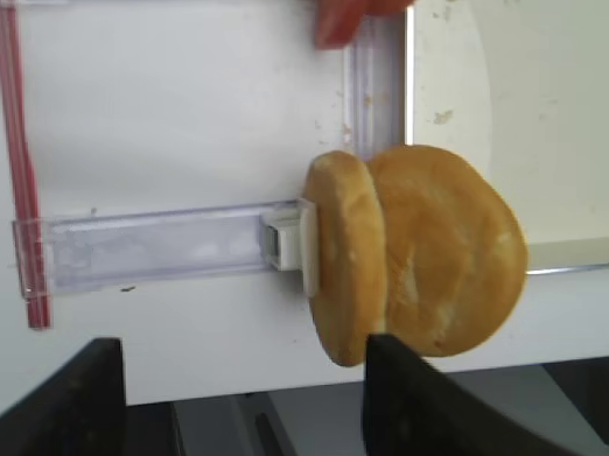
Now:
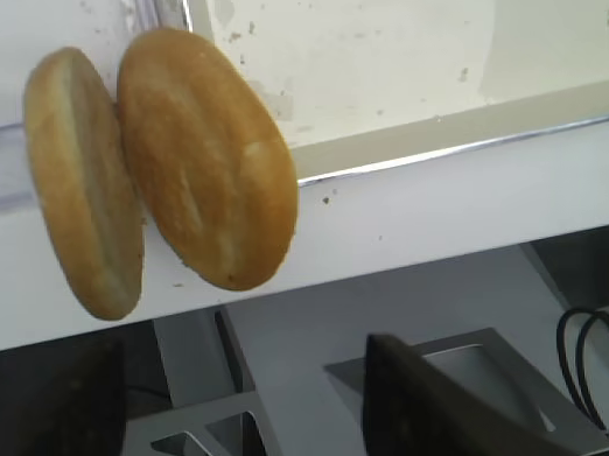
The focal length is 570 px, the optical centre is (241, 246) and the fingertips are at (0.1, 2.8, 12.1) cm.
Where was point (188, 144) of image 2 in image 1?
[431, 230]
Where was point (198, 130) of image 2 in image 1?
[448, 220]
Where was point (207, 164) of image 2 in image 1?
[449, 247]
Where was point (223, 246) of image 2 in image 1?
[439, 315]
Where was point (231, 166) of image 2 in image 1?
[477, 249]
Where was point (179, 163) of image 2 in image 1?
[409, 246]
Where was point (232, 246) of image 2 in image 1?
[451, 315]
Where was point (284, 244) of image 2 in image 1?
[503, 317]
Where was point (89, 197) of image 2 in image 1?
[385, 258]
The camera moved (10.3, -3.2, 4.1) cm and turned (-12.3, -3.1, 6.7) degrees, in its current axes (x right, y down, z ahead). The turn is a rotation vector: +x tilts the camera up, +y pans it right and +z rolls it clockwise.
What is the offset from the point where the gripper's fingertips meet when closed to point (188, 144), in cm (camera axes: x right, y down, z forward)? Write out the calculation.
In image 1: (431, 230)
Lens distortion: small
Without the rotation = (431, 230) rotated by (12.3, 3.1, -6.7) degrees = (462, 78)
Disparity in x = 462 − 188 = 274 px
Pixels from centre = 462 − 241 = 221 px
Depth = (focal length × move right − pixels from centre × move ahead) ÷ disparity = (570 × 10.3 − 221 × 4.1) ÷ 274 = (5871 − 906.1) ÷ 274 = 4964.9 ÷ 274 = 18.1 cm
Right of the camera = (x − centre x) × depth ÷ focal length = (188 − 241) × 18.1 ÷ 570 = -1.7 cm
Down from the camera = (y − centre y) × depth ÷ focal length = (144 − 246) × 18.1 ÷ 570 = -3.2 cm
From the fingertips = (right, down, depth) − fingertips = (-1.7, -3.2, 18.1) − (0.1, 2.8, 12.1) = (-1.8, -6.0, 6.0) cm
If I closed now, would that point be between the fingertips? no
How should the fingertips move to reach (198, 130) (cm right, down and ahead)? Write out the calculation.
In image 1: (448, 220)
Lens distortion: small
Without the rotation = (448, 220) rotated by (12.3, 3.1, -6.7) degrees = (480, 65)
Disparity in x = 480 − 198 = 282 px
Pixels from centre = 480 − 241 = 239 px
Depth = (focal length × move right − pixels from centre × move ahead) ÷ disparity = (570 × 10.3 − 239 × 4.1) ÷ 282 = (5871 − 979.9) ÷ 282 = 4891.1 ÷ 282 = 17.3 cm
Right of the camera = (x − centre x) × depth ÷ focal length = (198 − 241) × 17.3 ÷ 570 = -1.3 cm
Down from the camera = (y − centre y) × depth ÷ focal length = (130 − 246) × 17.3 ÷ 570 = -3.5 cm
From the fingertips = (right, down, depth) − fingertips = (-1.3, -3.5, 17.3) − (0.1, 2.8, 12.1) = (-1.4, -6.3, 5.2) cm
If I closed now, would that point be between the fingertips? no
